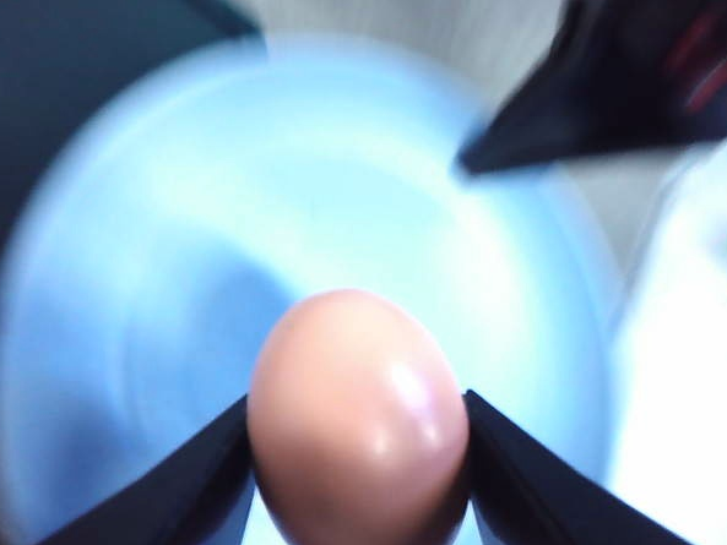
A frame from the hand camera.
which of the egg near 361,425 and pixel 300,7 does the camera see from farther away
pixel 300,7
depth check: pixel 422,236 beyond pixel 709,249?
nope
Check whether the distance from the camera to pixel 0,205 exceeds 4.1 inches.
yep
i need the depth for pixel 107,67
9.9 inches
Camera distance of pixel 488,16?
13.8 inches
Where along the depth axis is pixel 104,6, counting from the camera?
10.3 inches
